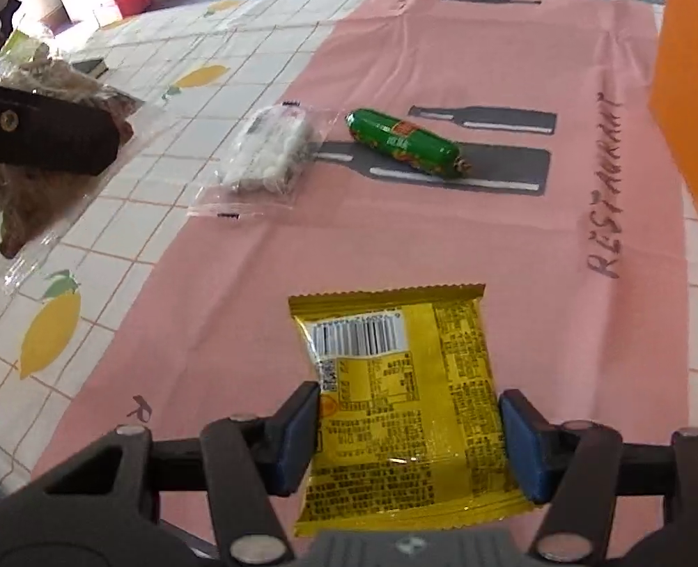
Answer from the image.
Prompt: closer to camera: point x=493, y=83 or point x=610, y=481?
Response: point x=610, y=481

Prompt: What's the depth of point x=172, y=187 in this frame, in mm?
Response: approx. 352 mm

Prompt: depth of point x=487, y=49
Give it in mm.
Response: approx. 378 mm

